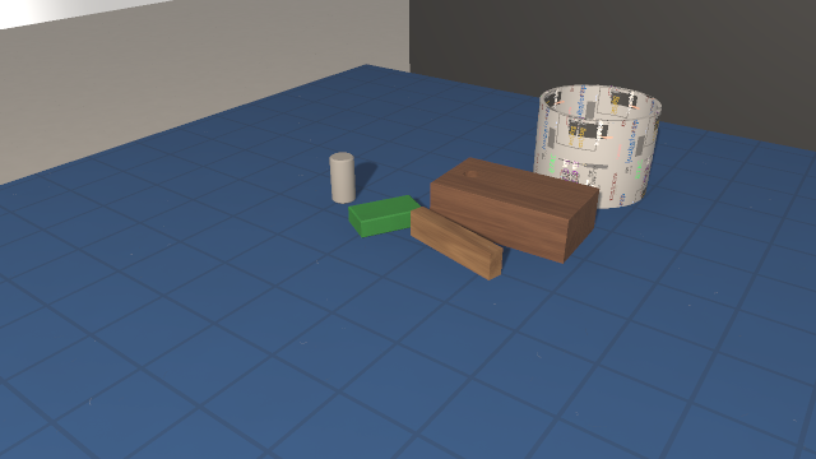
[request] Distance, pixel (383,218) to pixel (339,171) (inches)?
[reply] 2.7 inches.
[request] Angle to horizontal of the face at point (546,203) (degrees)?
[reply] 0°.
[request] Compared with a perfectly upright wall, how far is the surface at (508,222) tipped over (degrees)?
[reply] 0°.
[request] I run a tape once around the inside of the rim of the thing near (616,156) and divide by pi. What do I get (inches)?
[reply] 3.8 inches.
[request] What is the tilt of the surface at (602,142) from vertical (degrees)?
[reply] 0°.
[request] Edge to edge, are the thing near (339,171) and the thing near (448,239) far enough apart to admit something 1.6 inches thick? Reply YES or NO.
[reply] YES.
